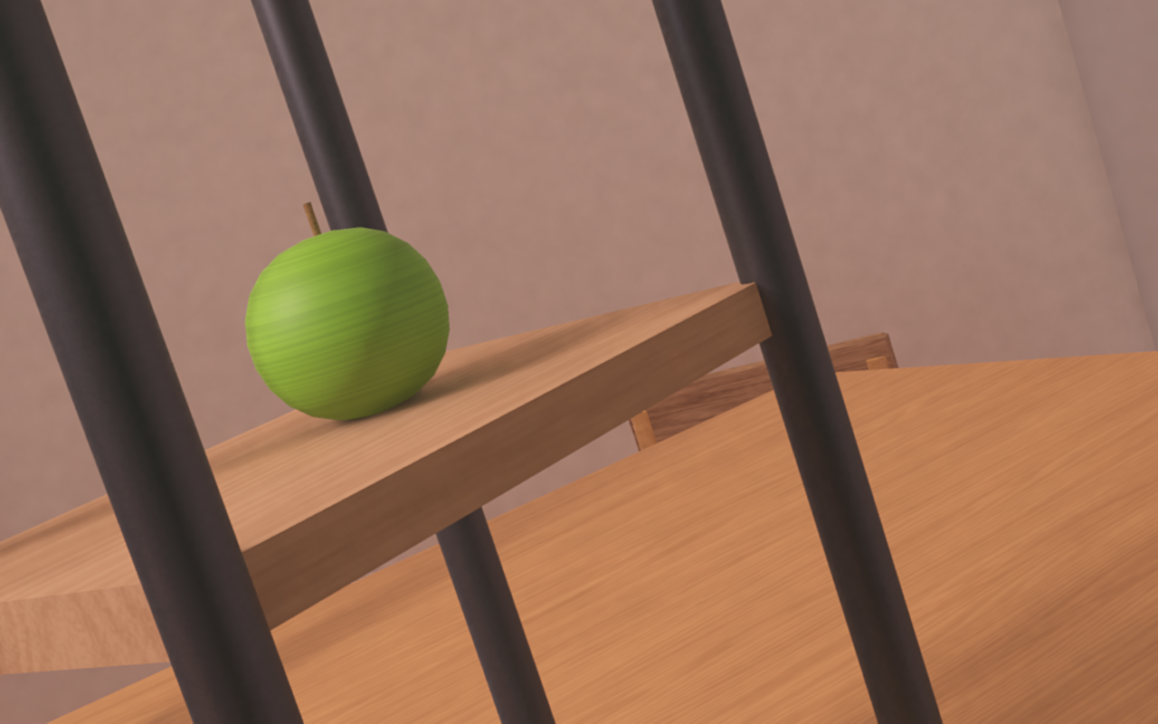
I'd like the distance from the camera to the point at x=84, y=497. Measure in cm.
353 centimetres
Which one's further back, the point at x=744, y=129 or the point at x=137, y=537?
the point at x=744, y=129
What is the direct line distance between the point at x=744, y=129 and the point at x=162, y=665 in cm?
334 centimetres
